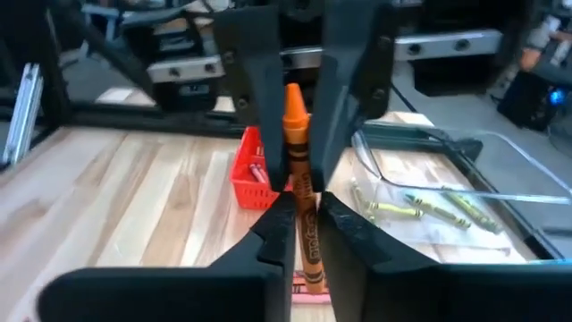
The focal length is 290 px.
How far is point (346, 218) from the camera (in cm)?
8.3
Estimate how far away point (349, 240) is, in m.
0.071
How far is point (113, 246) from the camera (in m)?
0.323
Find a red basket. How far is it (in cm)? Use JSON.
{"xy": [255, 193], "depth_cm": 36.9}
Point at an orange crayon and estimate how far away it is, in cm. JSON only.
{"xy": [297, 117], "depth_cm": 8.8}
